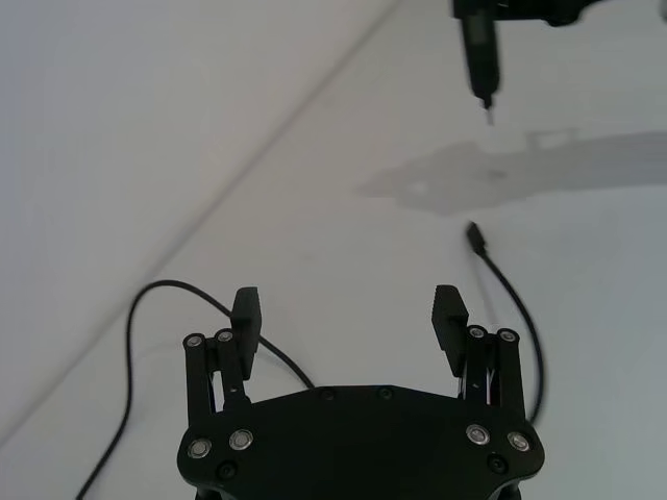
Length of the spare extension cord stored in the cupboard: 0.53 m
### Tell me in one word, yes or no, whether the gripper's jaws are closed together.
No

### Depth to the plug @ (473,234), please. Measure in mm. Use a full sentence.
The distance between the lens and the plug @ (473,234) is 333 millimetres.

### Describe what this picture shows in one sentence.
A black two-fingered gripper is open over a pale surface with black cable on it, while a dark object with a thin tip hangs at the top and casts a shadow.

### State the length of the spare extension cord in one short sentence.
The spare extension cord is 0.53 m long.

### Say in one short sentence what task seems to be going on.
A robot seems to be handling a black cable on a pale surface.

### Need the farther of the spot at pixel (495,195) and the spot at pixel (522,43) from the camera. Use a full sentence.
Out of the spot at pixel (495,195) and the spot at pixel (522,43), the one further from the camera is the spot at pixel (522,43).

